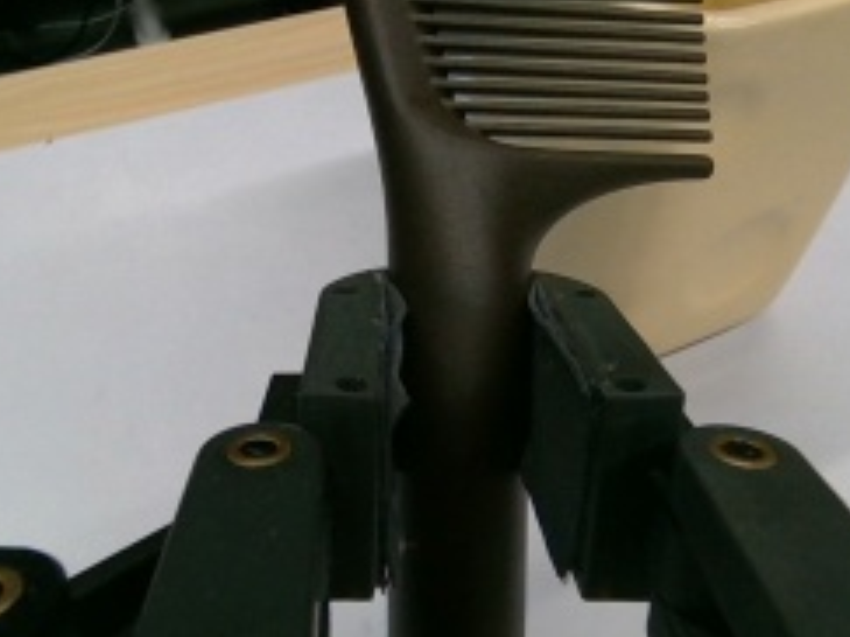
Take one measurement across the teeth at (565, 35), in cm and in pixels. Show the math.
Actual size: about 4.2 cm
Edge pixels: (414, 35), (704, 35)
Size in the image = 704 - 414 = 290 px
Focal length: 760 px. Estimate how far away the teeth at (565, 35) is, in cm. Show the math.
Depth = focal length * actual size / size in the image = 760 * 4.2 / 290 = 11.0 cm
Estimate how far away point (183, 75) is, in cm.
37.2
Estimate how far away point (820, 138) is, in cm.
17.1
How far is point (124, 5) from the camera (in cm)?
167.4
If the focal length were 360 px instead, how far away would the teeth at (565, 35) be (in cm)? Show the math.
Depth = focal length * actual size / size in the image = 360 * 4.2 / 290 = 5.2 cm
